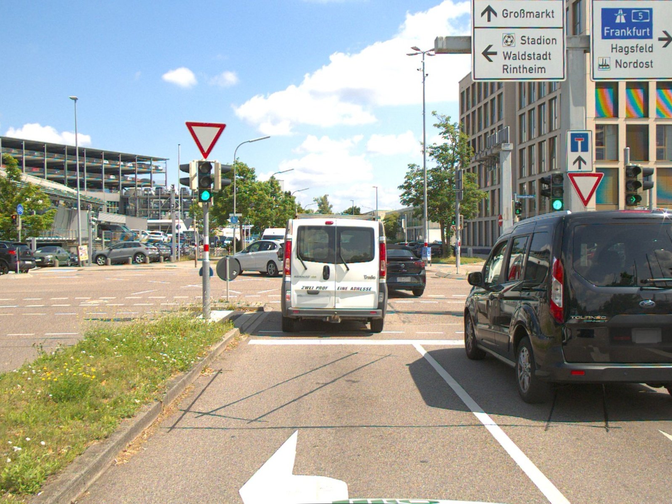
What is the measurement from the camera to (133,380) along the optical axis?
6768 mm

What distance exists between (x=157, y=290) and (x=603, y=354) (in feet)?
61.1

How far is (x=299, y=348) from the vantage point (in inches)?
400

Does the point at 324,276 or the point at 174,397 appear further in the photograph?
the point at 324,276

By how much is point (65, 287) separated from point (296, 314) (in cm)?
1550

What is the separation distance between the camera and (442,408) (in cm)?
645

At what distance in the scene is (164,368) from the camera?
7571 mm

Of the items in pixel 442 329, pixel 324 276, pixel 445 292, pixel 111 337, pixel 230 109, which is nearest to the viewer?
pixel 111 337

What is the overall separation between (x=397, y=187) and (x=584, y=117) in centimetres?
1669

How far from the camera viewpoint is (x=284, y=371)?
8.26 metres

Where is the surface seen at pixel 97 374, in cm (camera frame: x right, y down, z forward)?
(-238, 116, 680)

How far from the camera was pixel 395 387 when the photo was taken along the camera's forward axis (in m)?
7.34

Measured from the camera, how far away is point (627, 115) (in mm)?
57267

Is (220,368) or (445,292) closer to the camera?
(220,368)

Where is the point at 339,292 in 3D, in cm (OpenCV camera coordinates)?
(6, 64, 1128)

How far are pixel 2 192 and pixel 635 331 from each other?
144ft

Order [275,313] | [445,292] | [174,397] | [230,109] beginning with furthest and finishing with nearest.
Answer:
[445,292], [275,313], [230,109], [174,397]

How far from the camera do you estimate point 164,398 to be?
6.22 m

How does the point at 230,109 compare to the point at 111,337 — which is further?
the point at 230,109

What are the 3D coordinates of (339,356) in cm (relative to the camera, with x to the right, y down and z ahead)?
(5, 136, 930)

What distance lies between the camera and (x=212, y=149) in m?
14.1

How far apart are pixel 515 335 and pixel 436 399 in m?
1.21

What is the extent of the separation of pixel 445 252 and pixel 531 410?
52.2 meters
